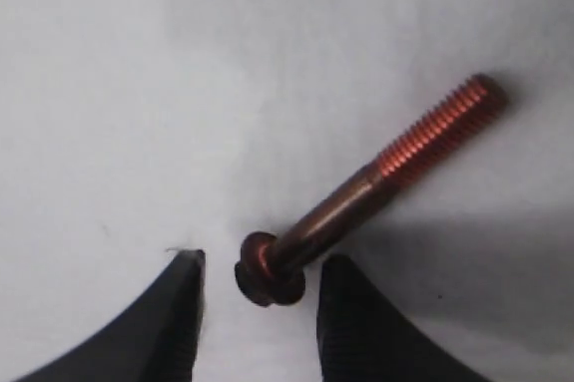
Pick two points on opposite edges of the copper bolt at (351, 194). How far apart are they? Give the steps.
True size ≈ 7.6 cm
Endpoints: (244, 294), (481, 75)
Size in pixels = √((481 − 244)² + (294 − 75)²) = 323 px
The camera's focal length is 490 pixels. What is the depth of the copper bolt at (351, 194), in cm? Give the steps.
Depth = focal length × true size ÷ size in pixels = 490 × 7.6 ÷ 323 = 11.5 cm
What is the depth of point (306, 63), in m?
0.120
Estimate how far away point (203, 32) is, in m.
0.134
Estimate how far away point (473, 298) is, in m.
0.113
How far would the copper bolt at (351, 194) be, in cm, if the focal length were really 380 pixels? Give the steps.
Depth = focal length × true size ÷ size in pixels = 380 × 7.6 ÷ 323 = 8.9 cm
